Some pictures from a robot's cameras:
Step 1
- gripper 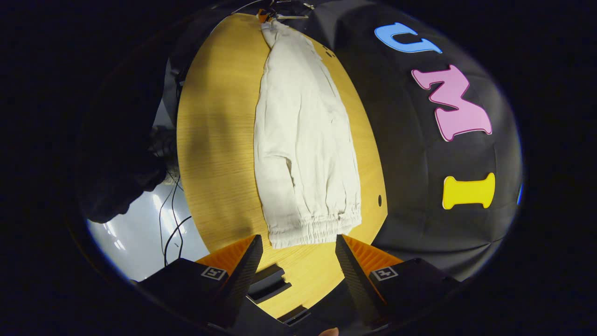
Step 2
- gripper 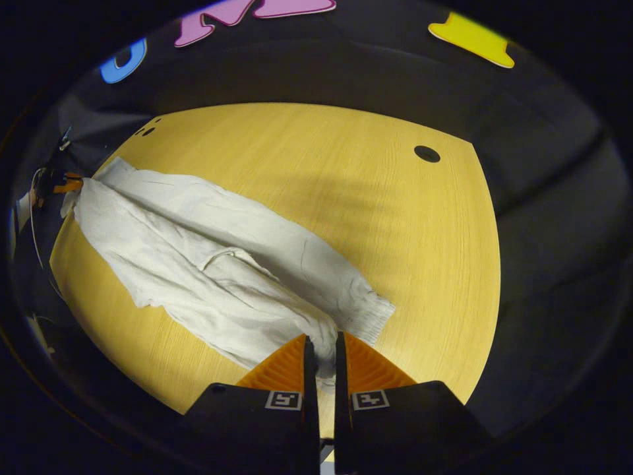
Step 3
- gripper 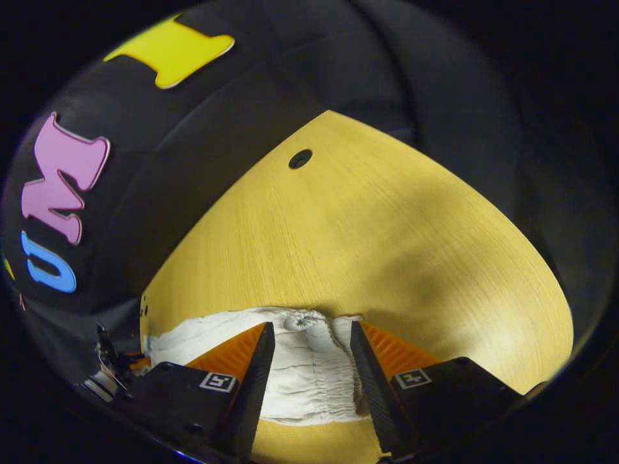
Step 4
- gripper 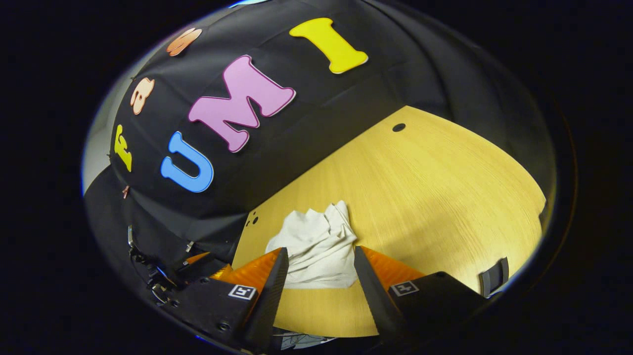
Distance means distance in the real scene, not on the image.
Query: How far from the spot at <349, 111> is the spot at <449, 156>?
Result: ~17.8 inches
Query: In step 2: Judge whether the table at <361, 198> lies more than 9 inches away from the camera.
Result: Yes
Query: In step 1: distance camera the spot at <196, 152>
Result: ~5.3 inches
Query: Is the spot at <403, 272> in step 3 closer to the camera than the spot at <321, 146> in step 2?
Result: Yes
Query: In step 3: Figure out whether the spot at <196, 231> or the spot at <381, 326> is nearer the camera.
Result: The spot at <381, 326>
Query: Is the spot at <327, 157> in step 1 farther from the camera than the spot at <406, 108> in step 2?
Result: No
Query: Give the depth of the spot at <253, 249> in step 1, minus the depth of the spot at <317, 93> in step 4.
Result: -16.2 inches
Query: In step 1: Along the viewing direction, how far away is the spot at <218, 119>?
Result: ~6.1 inches
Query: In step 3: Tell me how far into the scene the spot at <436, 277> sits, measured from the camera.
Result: ~6.2 inches
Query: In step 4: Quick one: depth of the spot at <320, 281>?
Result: ~12.1 inches
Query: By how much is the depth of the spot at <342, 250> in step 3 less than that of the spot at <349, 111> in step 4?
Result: 14.3 inches
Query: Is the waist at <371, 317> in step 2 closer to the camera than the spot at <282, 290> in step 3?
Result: Yes
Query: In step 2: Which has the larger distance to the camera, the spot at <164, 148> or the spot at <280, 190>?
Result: The spot at <164, 148>
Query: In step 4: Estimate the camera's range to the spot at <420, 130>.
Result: ~16.6 inches
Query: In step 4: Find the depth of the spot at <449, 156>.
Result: ~11.2 inches
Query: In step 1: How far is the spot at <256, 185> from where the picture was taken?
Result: ~7.2 inches
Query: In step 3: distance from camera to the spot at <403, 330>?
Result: ~5.9 inches
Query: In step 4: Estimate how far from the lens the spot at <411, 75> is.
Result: ~17.7 inches
